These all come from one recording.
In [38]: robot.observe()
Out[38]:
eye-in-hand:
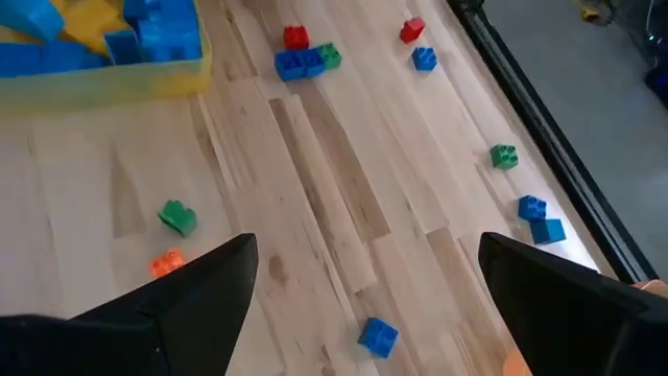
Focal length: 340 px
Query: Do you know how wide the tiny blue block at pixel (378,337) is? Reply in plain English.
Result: I'd put it at 3.6 centimetres.
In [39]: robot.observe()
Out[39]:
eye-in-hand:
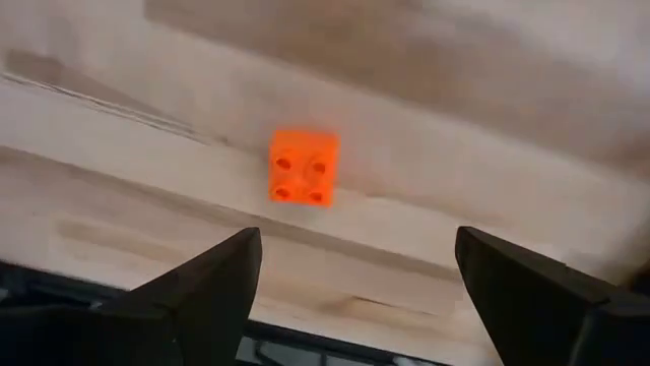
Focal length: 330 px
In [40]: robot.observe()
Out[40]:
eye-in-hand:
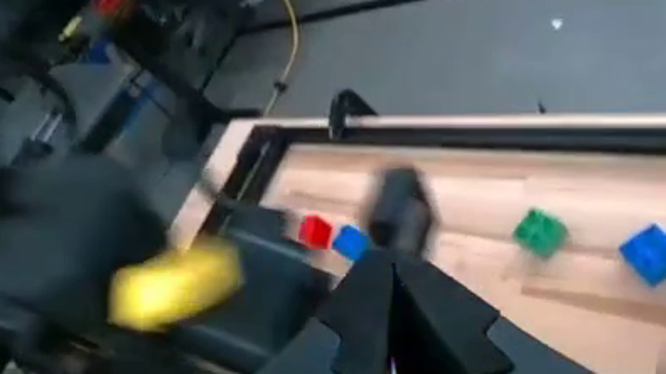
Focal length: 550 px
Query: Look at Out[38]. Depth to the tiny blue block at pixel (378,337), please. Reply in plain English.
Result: Maybe 36.9 centimetres.
